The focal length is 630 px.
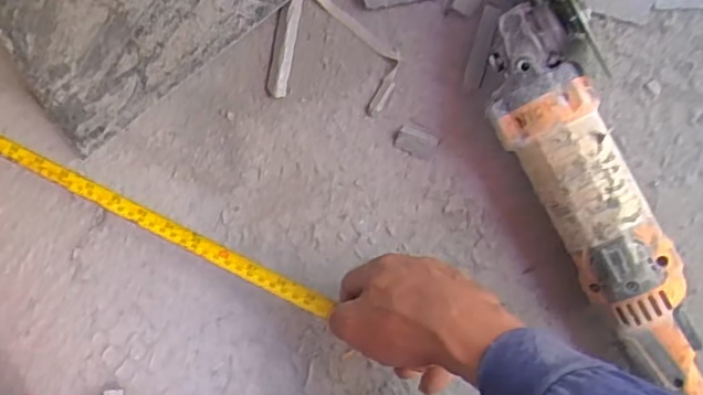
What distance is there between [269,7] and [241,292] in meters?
0.240

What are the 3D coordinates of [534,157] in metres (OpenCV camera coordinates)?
(0.131, -0.029, 0.449)

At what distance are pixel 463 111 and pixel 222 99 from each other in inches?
8.20

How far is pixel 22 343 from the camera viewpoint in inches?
22.62

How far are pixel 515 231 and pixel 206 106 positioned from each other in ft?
0.936

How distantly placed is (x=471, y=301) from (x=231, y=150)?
0.897 feet

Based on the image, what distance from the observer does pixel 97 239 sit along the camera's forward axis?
56.5 centimetres

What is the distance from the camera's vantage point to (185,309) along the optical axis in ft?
1.809

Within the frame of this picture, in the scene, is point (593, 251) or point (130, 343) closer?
point (593, 251)

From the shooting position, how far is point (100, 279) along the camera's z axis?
56.4 centimetres

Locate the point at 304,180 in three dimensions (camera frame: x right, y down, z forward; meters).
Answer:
(-0.040, -0.015, 0.538)

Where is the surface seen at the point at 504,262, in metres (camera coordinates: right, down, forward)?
(0.124, 0.052, 0.510)

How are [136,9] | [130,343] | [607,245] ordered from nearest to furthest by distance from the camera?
[607,245] → [136,9] → [130,343]

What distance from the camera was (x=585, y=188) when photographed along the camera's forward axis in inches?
17.23

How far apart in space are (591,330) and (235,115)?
0.347 metres

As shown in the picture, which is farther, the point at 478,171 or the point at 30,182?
the point at 30,182

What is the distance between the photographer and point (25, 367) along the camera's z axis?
1.886ft

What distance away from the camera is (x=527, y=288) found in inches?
19.82

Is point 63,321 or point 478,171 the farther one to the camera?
point 63,321

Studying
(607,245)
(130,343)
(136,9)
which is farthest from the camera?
(130,343)

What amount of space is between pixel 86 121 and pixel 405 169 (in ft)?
0.916

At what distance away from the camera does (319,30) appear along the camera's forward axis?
1.767 feet

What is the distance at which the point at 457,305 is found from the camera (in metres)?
0.356
